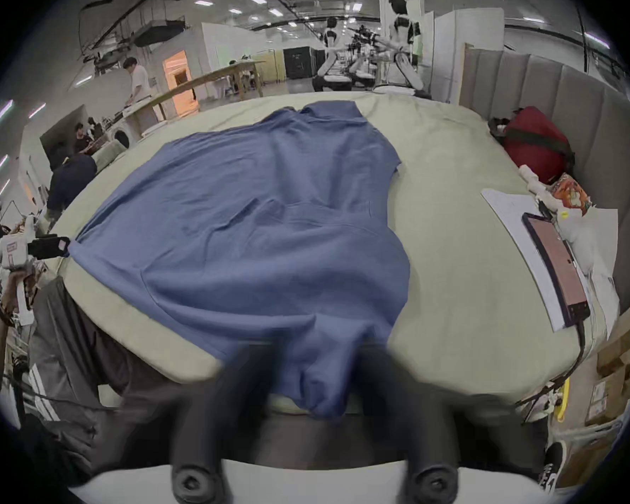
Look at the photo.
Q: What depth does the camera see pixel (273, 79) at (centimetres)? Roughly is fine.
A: About 542cm from the camera.
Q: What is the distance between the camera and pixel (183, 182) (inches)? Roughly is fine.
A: About 11in from the camera.
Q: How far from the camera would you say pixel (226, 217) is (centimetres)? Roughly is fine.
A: It's about 20cm away.
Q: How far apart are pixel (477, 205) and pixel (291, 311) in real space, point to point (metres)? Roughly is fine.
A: I get 0.26m.
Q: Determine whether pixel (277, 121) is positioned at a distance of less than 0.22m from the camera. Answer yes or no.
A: no
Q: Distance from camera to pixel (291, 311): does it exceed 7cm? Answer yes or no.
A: yes
